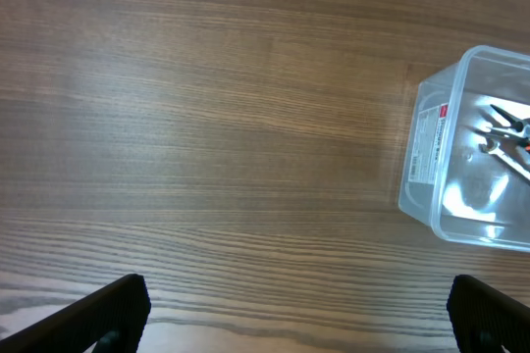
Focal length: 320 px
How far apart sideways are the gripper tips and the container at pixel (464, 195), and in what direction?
211 millimetres to the right
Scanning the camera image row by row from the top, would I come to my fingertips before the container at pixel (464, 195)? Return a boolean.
false
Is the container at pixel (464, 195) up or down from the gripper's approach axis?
down
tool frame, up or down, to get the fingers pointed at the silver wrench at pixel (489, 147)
down
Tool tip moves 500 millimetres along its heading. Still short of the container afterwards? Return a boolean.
false
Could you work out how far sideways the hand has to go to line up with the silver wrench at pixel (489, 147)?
242 millimetres to the right
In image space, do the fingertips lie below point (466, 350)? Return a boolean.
false
